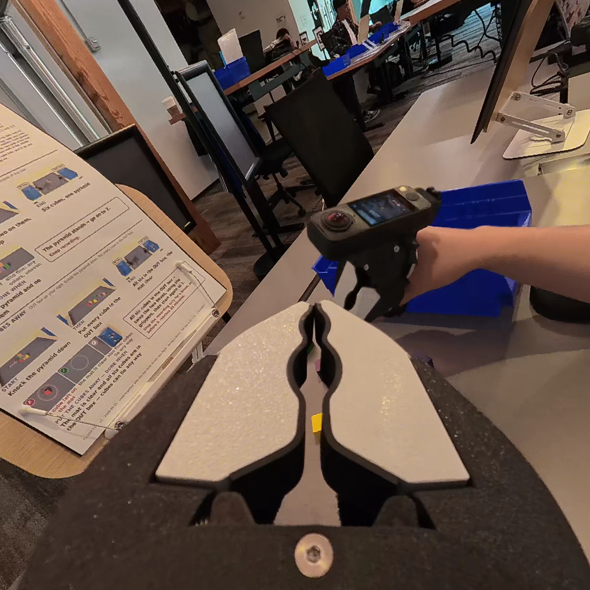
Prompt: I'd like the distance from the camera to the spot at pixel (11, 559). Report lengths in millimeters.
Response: 1443 millimeters

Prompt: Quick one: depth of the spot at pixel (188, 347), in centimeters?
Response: 46.0 centimeters

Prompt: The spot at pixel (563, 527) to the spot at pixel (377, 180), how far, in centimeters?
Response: 114.4 centimeters

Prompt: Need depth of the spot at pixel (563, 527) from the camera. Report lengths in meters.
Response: 0.050 meters

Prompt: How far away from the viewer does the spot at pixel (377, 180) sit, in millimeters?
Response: 1098 millimeters

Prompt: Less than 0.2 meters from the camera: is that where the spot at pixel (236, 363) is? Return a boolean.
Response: true

